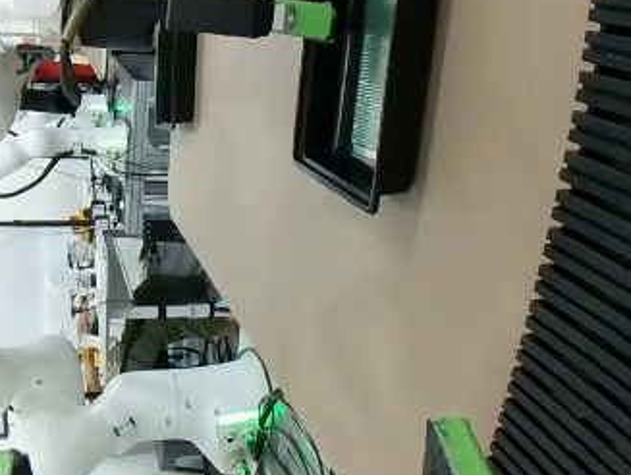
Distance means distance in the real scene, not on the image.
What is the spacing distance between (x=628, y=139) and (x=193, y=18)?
27.0cm

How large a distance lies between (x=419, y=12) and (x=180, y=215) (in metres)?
0.699

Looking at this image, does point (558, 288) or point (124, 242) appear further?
point (124, 242)

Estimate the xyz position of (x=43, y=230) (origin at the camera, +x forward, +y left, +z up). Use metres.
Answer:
(2.749, 1.125, 0.034)

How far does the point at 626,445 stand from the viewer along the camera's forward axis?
0.760 feet

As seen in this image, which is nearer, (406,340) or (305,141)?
(406,340)

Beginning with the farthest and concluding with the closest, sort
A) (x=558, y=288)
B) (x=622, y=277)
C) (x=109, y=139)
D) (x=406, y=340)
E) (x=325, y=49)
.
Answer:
1. (x=109, y=139)
2. (x=325, y=49)
3. (x=406, y=340)
4. (x=558, y=288)
5. (x=622, y=277)

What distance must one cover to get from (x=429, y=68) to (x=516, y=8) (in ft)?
0.264

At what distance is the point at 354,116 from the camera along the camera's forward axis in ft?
1.597

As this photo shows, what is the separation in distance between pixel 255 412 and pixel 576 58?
845 mm

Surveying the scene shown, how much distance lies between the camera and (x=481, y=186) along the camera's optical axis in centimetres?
35.4

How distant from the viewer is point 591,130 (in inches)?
9.89

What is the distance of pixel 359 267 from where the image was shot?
1.583ft

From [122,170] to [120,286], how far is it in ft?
1.803

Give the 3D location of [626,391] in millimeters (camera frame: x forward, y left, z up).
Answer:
(234, -114, -55)

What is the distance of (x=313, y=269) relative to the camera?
1.836ft

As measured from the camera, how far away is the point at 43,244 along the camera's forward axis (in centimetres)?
271.8

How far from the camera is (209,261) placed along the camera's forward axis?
0.865m

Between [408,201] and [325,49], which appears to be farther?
[325,49]

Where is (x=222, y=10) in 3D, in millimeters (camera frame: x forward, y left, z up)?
(402, 54, 136)

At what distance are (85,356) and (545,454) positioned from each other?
2573 millimetres

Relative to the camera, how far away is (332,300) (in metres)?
0.528

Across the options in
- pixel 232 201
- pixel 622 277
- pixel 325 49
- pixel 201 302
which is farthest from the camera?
pixel 201 302
